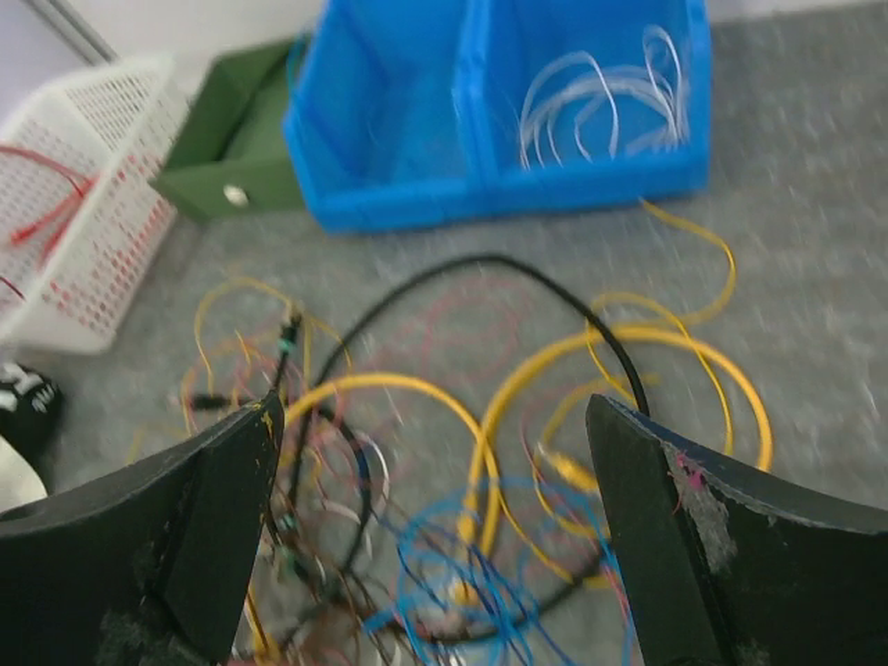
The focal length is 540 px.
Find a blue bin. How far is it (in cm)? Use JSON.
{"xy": [403, 118], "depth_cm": 54.8}
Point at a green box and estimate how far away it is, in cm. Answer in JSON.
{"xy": [229, 167], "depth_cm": 49.8}
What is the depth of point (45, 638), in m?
0.062
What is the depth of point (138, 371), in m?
0.513
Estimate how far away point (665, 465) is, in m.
0.099
